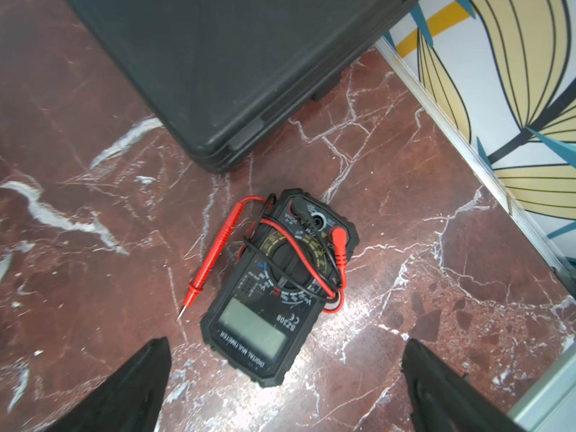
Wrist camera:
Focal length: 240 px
The axial distance from the jaws to the black multimeter located at <258, 321> is 52 mm.
To bring the tool in line with the black multimeter located at <258, 321>, nudge it left.
